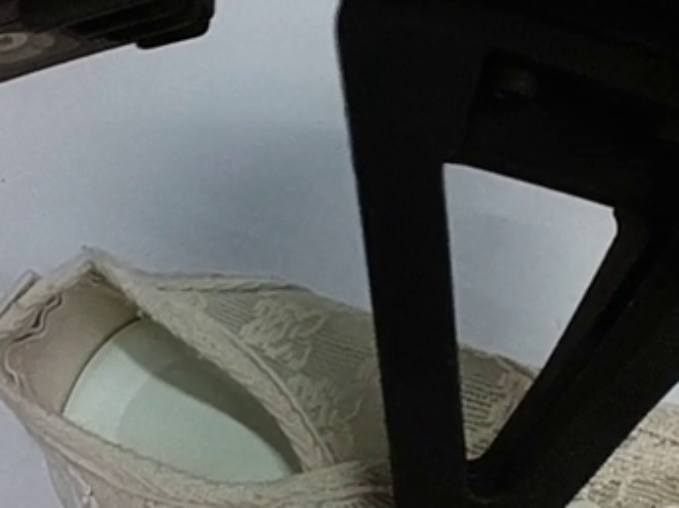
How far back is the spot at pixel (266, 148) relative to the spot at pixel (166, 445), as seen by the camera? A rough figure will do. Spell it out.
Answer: Twelve centimetres.
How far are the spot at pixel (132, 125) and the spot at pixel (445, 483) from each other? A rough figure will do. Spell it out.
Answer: Twenty-seven centimetres.
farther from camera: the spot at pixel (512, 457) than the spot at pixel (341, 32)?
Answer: Yes.
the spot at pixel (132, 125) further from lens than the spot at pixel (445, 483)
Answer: Yes.
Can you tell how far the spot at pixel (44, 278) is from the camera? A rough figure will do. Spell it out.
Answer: Twelve centimetres.
